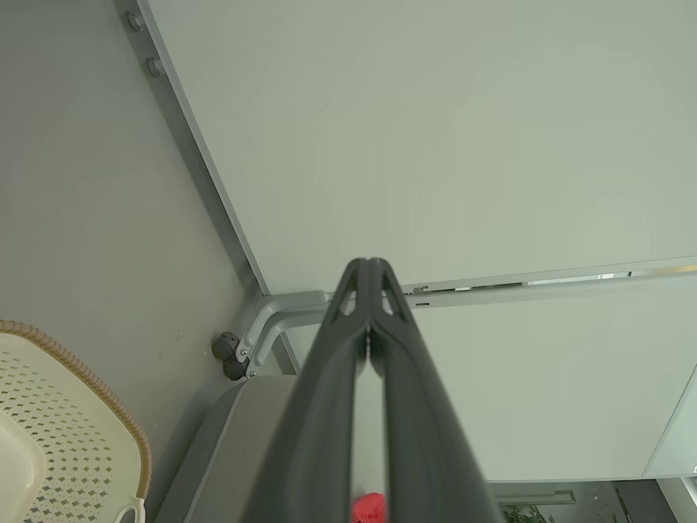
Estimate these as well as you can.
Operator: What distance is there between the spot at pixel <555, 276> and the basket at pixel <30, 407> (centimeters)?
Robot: 97 centimeters
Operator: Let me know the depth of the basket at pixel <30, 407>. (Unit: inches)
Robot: 16 inches
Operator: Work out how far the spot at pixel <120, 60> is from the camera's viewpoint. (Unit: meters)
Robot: 0.64 meters
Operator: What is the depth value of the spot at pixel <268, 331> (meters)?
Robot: 0.96 meters
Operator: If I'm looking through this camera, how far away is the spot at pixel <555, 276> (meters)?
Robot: 0.84 meters
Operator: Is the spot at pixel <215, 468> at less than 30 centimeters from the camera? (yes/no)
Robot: No
